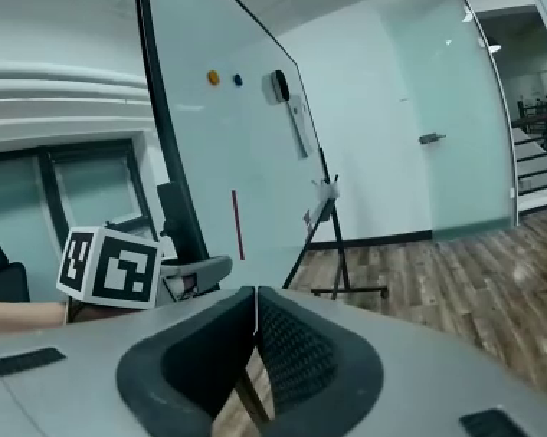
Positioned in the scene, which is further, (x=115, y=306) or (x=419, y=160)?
(x=419, y=160)

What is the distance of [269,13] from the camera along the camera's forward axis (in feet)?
6.23

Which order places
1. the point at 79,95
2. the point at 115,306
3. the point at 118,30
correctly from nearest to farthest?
the point at 115,306 < the point at 79,95 < the point at 118,30

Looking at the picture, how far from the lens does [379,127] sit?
185.3cm

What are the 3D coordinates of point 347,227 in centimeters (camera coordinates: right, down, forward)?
(81.2, 11.4, 236.9)

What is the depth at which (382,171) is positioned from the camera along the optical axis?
1.99m

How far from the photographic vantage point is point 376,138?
1.91 metres

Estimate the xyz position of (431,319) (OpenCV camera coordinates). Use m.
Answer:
(0.981, 0.663, 1.191)

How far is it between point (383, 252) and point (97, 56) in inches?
133.50

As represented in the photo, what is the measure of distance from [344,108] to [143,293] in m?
2.25

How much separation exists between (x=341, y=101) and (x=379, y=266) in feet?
5.29

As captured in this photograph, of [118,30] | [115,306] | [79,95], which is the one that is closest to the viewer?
[115,306]

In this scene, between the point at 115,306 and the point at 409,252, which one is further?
the point at 409,252

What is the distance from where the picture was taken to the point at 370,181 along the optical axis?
2084mm

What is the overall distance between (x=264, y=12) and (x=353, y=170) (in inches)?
86.39

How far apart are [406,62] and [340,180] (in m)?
1.32

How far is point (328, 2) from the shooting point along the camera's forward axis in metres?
1.62

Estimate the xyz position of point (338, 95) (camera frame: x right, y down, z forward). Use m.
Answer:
(0.675, -1.196, 1.905)

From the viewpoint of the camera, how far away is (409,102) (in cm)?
164.5

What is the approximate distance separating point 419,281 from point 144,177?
2.69 m

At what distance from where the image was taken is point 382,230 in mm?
2206

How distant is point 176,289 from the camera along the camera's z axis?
0.23 m
